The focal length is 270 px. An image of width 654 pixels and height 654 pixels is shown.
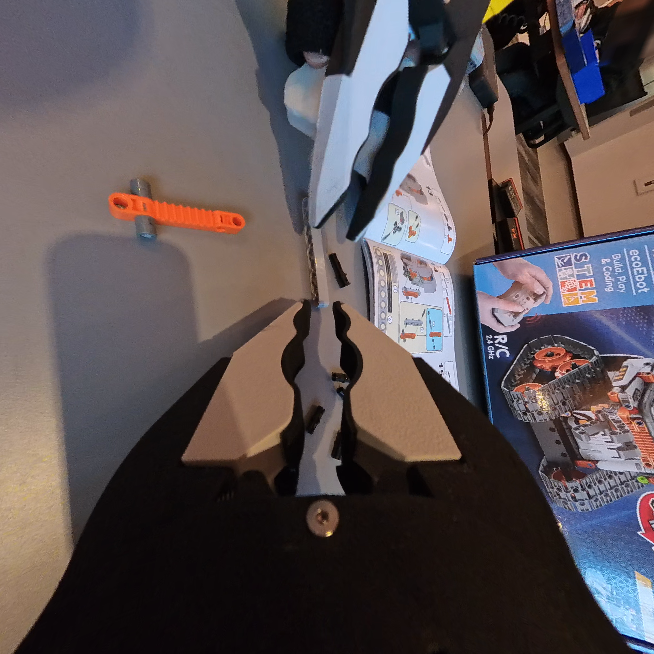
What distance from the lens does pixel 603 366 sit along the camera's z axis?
230 millimetres

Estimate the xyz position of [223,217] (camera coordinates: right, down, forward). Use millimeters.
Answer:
(-52, -55, 138)

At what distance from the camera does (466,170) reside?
36.9 cm

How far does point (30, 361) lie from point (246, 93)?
174 millimetres

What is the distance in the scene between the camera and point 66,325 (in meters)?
0.10

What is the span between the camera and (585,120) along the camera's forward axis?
5.732 feet

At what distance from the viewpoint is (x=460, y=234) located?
13.00 inches

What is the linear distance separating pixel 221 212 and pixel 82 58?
7.7 cm

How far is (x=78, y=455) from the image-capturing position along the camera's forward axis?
98mm

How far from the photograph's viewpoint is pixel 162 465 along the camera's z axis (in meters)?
0.06

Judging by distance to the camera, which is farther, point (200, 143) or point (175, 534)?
point (200, 143)

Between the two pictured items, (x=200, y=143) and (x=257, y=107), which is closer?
(x=200, y=143)

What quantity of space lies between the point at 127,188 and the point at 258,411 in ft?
0.38

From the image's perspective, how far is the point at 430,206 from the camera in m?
0.26

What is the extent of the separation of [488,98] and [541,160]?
5537 mm

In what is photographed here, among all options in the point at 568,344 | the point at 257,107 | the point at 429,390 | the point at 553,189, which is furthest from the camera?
the point at 553,189

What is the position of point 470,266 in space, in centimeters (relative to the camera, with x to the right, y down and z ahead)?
(17.6, -7.4, 33.6)

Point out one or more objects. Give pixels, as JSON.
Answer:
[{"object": "beige cabinet", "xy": [608, 184]}]
